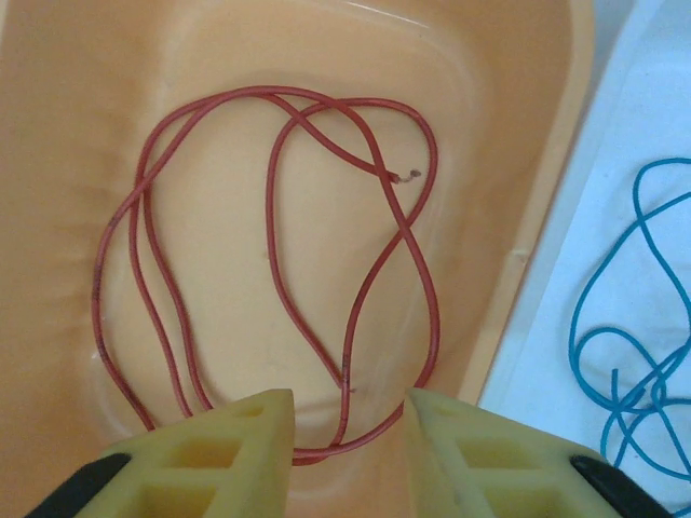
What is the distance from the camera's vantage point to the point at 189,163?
0.18 meters

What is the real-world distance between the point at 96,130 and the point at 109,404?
12.3cm

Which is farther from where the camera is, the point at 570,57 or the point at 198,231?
the point at 198,231

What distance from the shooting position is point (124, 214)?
0.599ft

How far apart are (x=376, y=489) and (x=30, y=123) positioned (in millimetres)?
183

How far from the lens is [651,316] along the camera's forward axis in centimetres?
16.9

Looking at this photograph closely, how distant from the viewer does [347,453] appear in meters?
0.19

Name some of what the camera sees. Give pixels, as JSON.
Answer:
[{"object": "blue cable", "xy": [605, 324]}]

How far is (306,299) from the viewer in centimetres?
18.2

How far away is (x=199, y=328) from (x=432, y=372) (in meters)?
0.10

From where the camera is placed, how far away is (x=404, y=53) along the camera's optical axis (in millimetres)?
167

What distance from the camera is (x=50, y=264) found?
0.16m

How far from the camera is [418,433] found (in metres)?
0.08

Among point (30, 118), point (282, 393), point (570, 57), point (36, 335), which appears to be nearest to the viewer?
point (282, 393)

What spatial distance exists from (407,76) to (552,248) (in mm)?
95

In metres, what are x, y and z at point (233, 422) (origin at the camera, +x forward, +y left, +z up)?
(0.074, 0.019, -0.029)

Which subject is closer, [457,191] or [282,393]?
[282,393]

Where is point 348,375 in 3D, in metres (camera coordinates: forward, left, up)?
(0.180, -0.002, -0.049)
